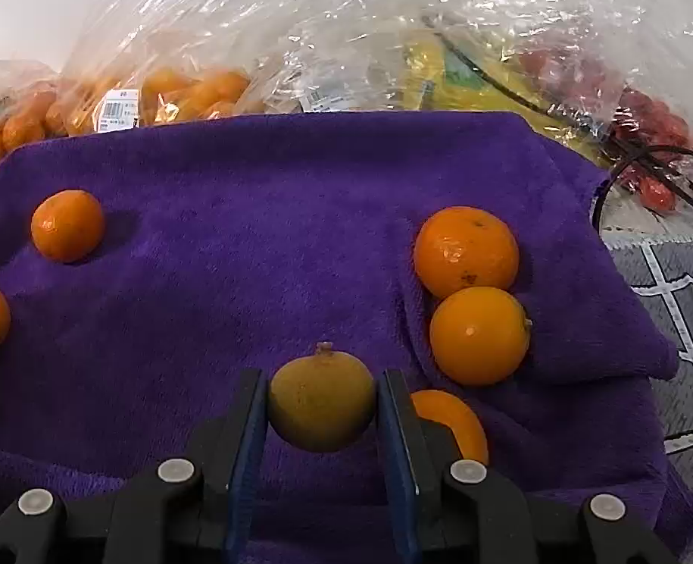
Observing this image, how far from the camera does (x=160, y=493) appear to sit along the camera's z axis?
6.8 cm

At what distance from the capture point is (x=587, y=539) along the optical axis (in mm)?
60

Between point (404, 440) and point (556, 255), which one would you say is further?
point (556, 255)

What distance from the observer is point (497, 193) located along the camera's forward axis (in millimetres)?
218

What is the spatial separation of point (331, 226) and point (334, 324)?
2.37 inches

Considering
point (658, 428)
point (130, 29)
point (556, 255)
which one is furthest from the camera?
point (130, 29)

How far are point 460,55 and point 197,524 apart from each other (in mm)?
267

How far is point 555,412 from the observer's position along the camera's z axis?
0.14 metres

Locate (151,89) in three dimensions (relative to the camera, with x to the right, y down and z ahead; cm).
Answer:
(-13.5, -13.4, 28.5)

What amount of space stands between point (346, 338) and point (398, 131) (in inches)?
4.76

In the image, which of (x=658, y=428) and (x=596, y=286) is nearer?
(x=658, y=428)

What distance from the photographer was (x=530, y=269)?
0.609 ft

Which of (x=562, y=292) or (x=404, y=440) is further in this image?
(x=562, y=292)

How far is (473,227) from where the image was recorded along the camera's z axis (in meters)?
0.17

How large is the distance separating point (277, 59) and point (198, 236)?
0.14 meters

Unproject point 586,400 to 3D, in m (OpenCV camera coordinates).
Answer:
(0.079, 0.039, 0.136)

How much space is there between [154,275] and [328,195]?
9.8cm

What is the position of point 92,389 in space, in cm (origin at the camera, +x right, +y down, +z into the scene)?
(-10.2, 4.4, 16.5)

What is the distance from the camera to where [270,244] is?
0.22 meters

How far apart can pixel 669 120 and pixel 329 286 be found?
0.24 meters

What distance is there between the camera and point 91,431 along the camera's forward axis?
151mm

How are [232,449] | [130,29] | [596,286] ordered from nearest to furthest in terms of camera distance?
[232,449]
[596,286]
[130,29]

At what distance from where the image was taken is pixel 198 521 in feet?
0.22
